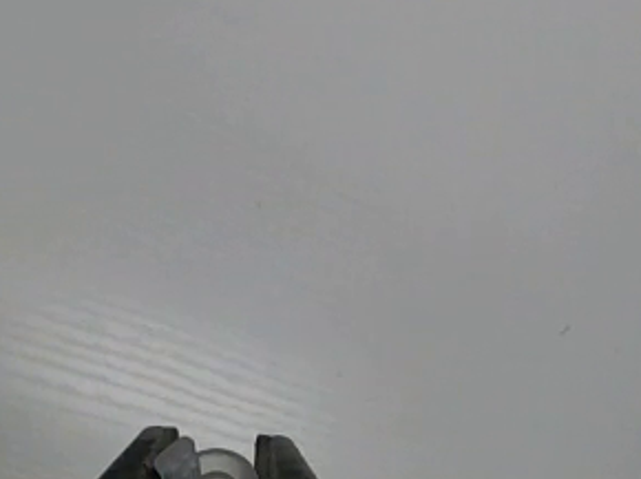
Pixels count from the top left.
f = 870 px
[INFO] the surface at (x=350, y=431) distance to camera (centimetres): 36.8
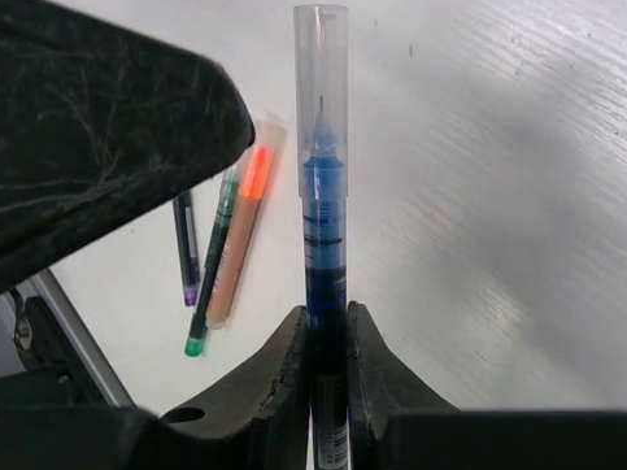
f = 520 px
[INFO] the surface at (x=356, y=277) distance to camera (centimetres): 22.5
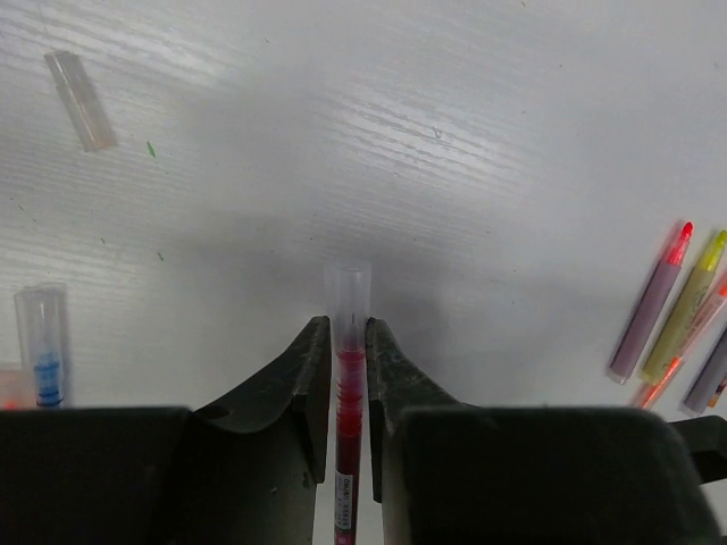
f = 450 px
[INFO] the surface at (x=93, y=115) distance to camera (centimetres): 16.2
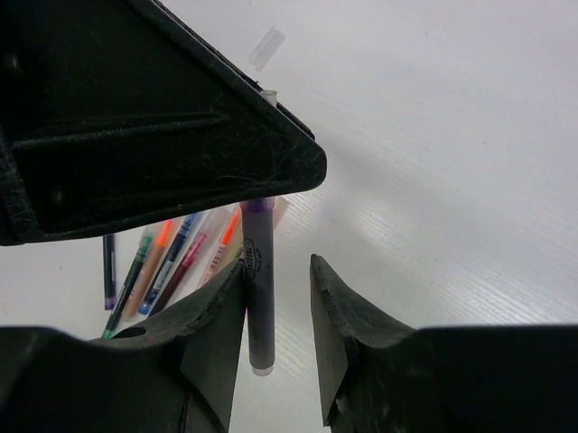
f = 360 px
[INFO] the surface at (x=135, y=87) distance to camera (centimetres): 8.7
